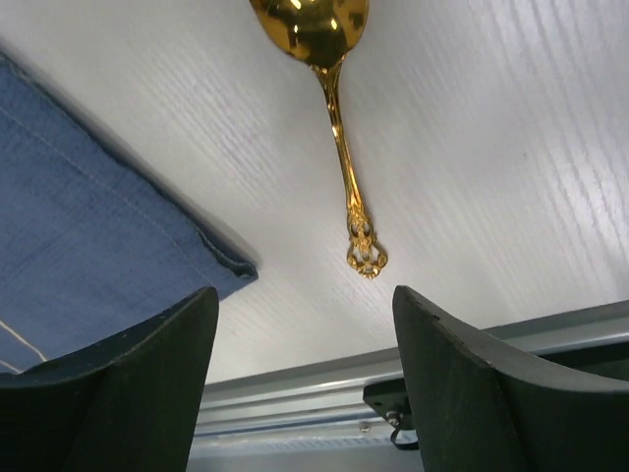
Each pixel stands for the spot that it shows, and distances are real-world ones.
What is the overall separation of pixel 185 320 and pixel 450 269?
13.8 cm

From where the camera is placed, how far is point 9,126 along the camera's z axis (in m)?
0.17

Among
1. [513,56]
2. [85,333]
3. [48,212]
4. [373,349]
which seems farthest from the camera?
[85,333]

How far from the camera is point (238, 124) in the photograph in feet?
0.51

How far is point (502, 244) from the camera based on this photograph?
7.11 inches

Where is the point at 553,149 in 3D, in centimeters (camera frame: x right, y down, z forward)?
(9.0, -3.4, 14.4)

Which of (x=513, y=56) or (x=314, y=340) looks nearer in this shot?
(x=513, y=56)

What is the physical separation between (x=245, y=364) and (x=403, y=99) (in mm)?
240

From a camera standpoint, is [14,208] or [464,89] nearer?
[464,89]

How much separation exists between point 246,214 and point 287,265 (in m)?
0.04

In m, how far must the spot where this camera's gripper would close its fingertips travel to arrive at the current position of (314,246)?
0.05

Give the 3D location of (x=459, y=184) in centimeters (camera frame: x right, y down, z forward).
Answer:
(6.1, -2.3, 16.1)

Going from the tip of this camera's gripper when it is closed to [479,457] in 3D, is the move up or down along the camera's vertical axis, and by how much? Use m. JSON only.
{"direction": "down", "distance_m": 0.024}

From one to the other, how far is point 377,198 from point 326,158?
3.0 cm

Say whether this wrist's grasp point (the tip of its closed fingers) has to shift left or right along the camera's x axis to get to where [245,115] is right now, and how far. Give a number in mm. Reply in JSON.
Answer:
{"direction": "left", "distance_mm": 24}

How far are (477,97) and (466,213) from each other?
0.05 metres

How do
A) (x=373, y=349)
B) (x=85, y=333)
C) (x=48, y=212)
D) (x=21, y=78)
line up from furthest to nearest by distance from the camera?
(x=85, y=333) → (x=373, y=349) → (x=48, y=212) → (x=21, y=78)

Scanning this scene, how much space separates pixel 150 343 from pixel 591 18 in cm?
15.2

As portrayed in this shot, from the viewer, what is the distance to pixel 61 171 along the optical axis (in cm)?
18.0

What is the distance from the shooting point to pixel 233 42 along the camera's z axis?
132 mm

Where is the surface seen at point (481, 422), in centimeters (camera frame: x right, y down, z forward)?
(3.3, 3.6, 7.6)

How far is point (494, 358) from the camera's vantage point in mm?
81

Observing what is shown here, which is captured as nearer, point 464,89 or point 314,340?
point 464,89

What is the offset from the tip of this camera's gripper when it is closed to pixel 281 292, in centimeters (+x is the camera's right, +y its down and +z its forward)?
(-1.6, 1.2, 8.1)

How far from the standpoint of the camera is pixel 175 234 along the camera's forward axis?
200 millimetres

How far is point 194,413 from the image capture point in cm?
11.9

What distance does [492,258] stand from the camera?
0.19 metres
